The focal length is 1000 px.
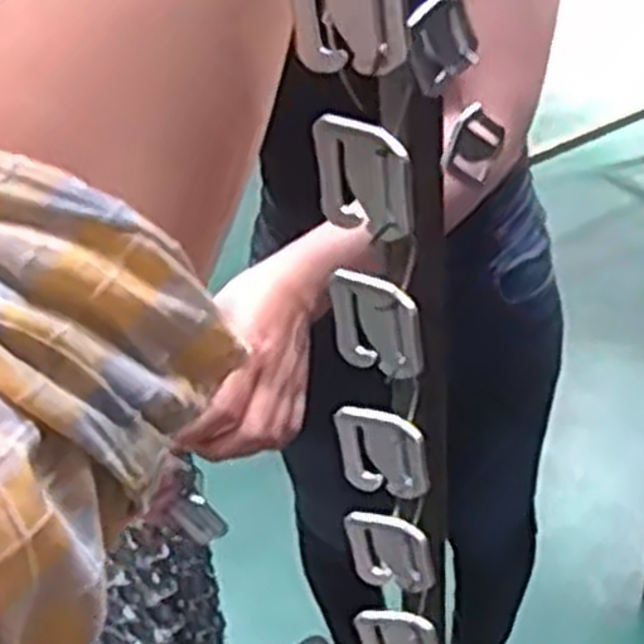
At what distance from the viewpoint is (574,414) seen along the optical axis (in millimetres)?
1879

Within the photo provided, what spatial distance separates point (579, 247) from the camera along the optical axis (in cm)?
239.8

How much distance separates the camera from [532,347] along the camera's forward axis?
97.5 cm

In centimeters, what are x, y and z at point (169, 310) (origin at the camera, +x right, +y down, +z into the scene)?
(-3.9, -0.3, 26.8)

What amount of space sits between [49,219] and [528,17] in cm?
53.5

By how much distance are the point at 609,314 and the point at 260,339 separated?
161.7 centimetres

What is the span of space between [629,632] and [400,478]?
4.454ft

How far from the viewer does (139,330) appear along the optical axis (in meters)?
0.265

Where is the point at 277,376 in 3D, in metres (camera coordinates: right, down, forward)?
(-0.025, 0.032, 0.614)

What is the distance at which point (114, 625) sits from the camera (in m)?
0.997

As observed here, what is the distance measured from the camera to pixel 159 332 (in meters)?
0.269

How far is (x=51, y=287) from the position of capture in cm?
25.3

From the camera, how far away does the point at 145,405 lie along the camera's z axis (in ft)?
0.861

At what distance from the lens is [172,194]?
0.926 feet

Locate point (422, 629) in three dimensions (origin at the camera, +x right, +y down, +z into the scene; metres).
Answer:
(0.045, 0.133, 0.439)

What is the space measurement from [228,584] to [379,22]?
1244 millimetres

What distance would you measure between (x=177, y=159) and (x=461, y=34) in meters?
0.195
